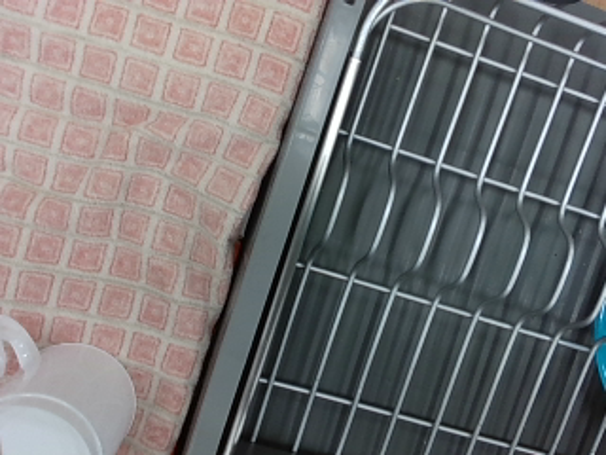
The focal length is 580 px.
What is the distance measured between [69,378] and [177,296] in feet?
0.222

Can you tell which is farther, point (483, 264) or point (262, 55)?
point (483, 264)

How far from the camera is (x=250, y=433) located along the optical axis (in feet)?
1.322

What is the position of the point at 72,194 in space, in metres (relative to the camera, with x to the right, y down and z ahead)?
(-0.131, -0.018, 0.319)

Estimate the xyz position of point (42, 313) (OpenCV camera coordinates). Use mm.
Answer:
(-151, 49, 326)

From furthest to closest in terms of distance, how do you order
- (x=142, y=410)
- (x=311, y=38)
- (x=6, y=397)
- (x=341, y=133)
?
(x=341, y=133)
(x=142, y=410)
(x=311, y=38)
(x=6, y=397)

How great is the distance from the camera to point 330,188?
39.6 centimetres

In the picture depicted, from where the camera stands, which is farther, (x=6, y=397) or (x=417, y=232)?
(x=417, y=232)

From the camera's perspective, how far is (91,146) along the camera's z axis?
31.7cm

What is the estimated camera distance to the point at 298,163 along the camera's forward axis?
0.304 meters

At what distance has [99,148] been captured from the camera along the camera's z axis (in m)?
0.318

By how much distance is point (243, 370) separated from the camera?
32.5cm

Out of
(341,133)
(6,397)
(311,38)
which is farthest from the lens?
(341,133)

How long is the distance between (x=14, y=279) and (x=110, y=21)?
0.148 meters

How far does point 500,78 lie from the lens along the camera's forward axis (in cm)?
39.9

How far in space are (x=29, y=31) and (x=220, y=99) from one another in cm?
10.3

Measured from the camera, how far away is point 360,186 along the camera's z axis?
39.8cm

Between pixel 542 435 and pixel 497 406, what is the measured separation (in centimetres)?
4.3

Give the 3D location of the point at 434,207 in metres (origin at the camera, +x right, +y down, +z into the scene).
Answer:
(0.085, -0.013, 0.403)

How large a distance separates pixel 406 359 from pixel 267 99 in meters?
0.214

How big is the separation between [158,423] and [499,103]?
302 mm

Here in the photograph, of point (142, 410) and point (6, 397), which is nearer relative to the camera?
point (6, 397)

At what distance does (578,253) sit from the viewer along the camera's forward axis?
42.2 cm
